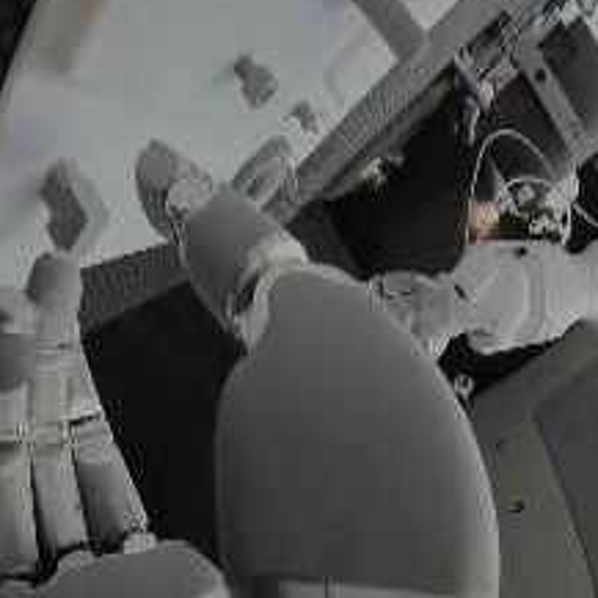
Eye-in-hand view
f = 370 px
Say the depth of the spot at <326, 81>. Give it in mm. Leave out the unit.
252
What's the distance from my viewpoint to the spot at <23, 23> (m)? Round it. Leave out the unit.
0.07
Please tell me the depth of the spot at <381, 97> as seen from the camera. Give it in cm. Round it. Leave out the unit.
51
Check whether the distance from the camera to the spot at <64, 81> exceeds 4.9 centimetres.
Yes.
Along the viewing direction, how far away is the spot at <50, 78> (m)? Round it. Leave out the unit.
0.07
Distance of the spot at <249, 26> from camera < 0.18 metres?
Yes.
